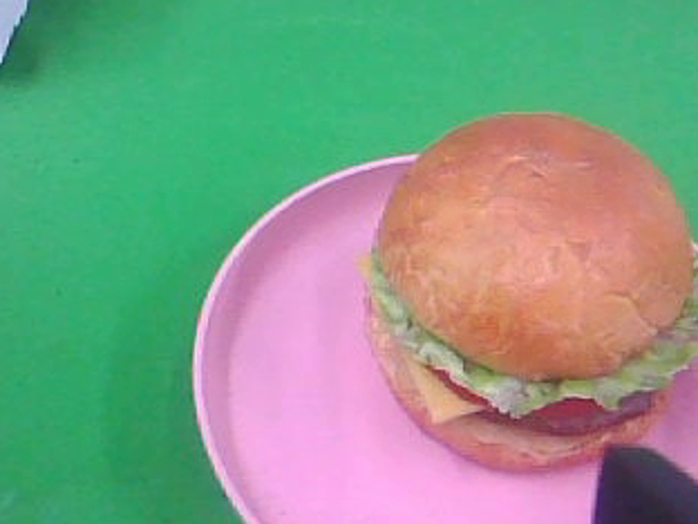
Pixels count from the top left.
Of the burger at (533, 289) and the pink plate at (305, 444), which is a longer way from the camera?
Farther: the pink plate
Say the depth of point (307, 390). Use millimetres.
The camera is 404 millimetres from point (307, 390).
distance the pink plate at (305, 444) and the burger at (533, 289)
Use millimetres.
Somewhere around 109 millimetres.
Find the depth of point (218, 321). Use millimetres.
It's 396 millimetres away.
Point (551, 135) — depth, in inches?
Point (551, 135) sits about 13.6 inches away.
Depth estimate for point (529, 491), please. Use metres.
Depth: 0.384 metres.
